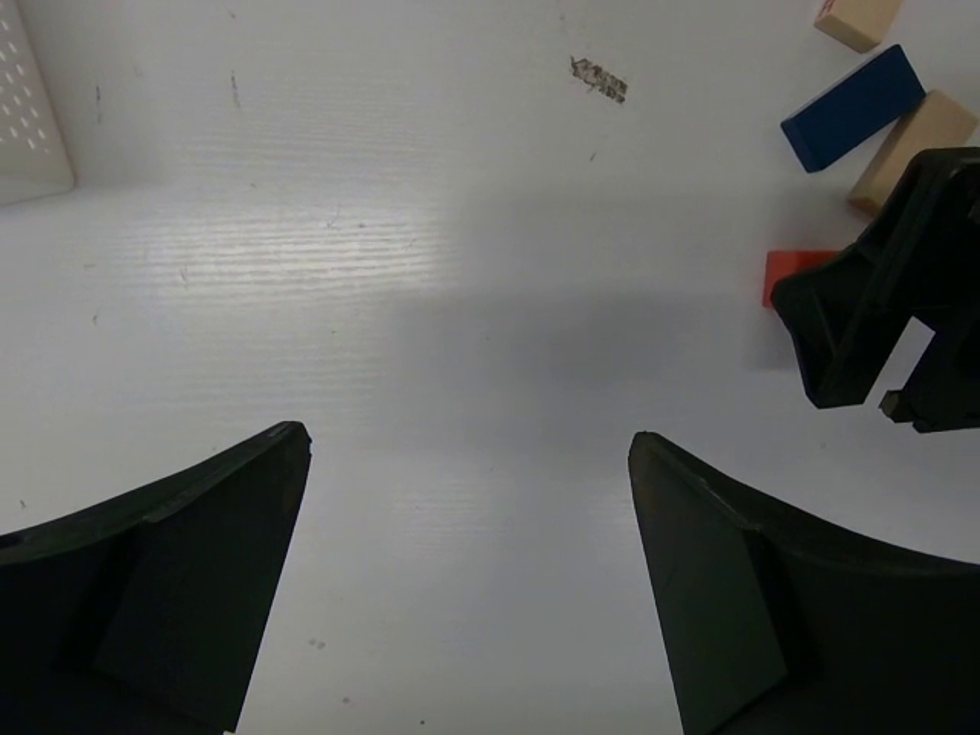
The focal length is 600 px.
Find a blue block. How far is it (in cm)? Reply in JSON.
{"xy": [882, 91], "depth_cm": 28.6}
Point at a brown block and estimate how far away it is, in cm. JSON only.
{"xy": [859, 23], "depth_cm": 27.9}
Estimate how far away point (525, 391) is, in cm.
32.0
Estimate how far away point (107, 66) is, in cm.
28.0
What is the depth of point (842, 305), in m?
0.241
